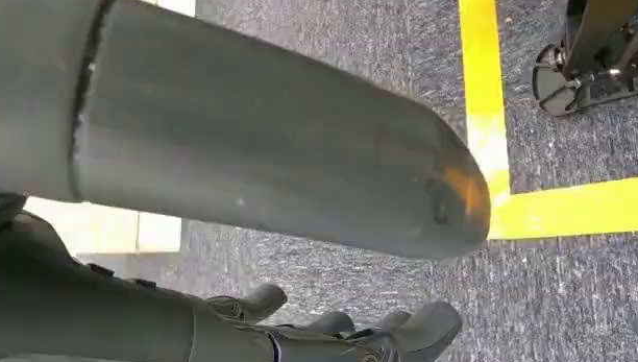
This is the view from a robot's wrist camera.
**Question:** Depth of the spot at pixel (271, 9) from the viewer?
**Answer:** Relative to the camera, the spot at pixel (271, 9) sits at a depth of 46.5 inches.

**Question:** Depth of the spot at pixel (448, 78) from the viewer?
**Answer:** Relative to the camera, the spot at pixel (448, 78) sits at a depth of 29.1 inches.

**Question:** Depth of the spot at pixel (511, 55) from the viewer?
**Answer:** Relative to the camera, the spot at pixel (511, 55) sits at a depth of 25.9 inches.

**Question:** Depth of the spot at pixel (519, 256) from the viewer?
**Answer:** Relative to the camera, the spot at pixel (519, 256) sits at a depth of 24.1 inches.

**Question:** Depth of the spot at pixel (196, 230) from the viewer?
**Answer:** Relative to the camera, the spot at pixel (196, 230) sits at a depth of 54.6 inches.

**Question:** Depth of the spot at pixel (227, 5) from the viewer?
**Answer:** Relative to the camera, the spot at pixel (227, 5) sits at a depth of 53.9 inches.

